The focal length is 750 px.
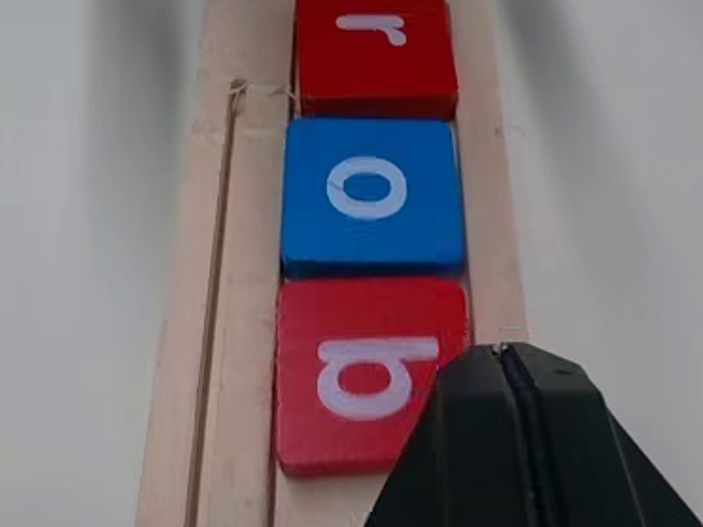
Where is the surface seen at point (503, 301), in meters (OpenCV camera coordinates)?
(0.027, 0.007, 0.128)

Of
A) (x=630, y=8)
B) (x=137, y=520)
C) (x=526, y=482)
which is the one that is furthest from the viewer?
(x=630, y=8)

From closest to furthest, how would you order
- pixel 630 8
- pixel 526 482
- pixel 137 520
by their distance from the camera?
1. pixel 526 482
2. pixel 137 520
3. pixel 630 8

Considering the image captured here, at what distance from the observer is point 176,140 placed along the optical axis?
0.500ft

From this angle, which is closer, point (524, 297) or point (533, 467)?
point (533, 467)

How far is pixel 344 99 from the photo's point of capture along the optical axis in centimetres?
13.9

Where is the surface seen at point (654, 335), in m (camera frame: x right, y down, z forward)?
(0.057, 0.013, 0.135)

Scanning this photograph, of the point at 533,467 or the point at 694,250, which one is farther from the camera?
the point at 694,250

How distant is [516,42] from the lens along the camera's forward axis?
16.6cm

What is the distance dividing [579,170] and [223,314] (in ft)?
0.255

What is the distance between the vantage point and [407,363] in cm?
11.5

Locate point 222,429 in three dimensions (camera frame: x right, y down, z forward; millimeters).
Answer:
(-19, 25, 116)

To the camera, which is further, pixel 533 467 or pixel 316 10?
pixel 316 10

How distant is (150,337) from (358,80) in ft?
0.194

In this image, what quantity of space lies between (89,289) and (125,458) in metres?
0.032

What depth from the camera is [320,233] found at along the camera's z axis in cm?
12.5

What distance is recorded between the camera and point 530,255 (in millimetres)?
140

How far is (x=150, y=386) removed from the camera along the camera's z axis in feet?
0.416

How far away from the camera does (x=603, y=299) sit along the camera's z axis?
13.8cm

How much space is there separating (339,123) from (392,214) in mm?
21

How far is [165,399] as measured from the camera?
0.119 metres

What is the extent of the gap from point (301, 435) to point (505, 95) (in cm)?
8.8
